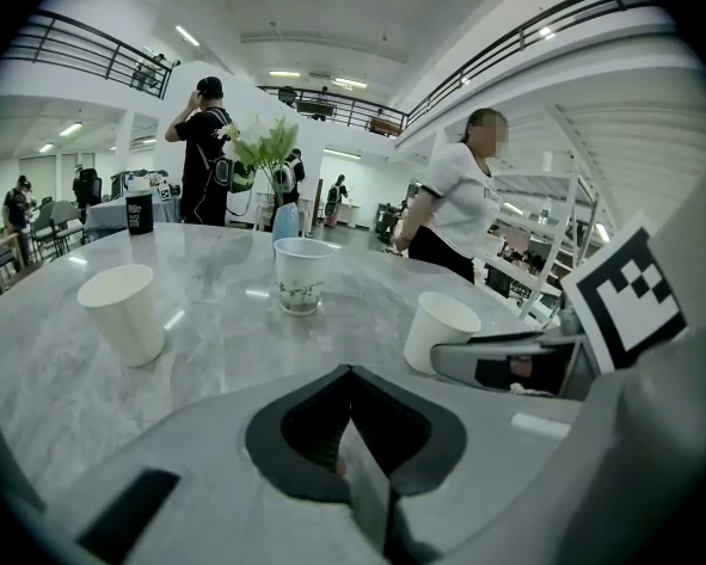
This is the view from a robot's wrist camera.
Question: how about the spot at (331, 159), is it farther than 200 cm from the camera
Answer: yep

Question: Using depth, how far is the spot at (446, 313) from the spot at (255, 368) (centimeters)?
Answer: 20.2 cm

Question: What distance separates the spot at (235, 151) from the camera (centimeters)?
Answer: Estimated at 25.9 cm.

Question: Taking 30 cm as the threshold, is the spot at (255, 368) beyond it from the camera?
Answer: nope

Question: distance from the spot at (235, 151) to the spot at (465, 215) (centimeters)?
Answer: Straight line: 84.5 cm.

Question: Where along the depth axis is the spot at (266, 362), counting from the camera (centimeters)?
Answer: The depth is 15.5 cm.

